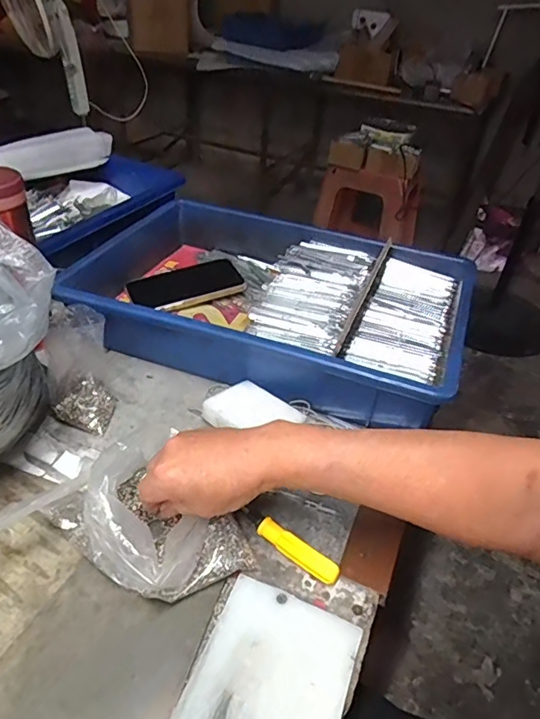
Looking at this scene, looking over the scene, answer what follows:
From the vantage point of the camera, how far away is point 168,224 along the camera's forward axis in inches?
29.18

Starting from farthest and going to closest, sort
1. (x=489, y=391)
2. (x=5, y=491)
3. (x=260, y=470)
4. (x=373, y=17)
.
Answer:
(x=373, y=17) → (x=489, y=391) → (x=5, y=491) → (x=260, y=470)

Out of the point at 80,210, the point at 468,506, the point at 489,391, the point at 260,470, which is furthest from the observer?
the point at 489,391

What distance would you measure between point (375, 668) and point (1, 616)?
77.7 cm

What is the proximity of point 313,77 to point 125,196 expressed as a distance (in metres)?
1.16

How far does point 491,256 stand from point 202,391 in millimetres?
1868

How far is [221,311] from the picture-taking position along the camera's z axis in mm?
649

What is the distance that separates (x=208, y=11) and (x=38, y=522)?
1891mm

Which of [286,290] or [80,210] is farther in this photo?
[80,210]

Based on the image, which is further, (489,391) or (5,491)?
(489,391)

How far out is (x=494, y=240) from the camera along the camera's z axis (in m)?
2.06

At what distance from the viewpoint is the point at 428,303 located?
1.999 ft

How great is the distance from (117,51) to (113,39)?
3.7 cm

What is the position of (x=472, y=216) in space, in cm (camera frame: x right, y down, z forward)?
(90.7, -64.1, 231.7)

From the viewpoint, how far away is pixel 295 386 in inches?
20.44

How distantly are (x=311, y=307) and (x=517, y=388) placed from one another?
1131 millimetres

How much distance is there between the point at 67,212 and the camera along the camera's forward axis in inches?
27.16

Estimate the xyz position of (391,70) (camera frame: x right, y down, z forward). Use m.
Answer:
(0.396, -0.945, 1.686)

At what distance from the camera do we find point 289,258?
2.182 feet

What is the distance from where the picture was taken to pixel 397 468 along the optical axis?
0.34 m

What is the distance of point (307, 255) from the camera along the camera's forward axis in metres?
0.67

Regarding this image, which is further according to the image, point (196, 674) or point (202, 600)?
point (202, 600)

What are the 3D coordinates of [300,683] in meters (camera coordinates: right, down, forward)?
(0.019, 0.201, 0.319)
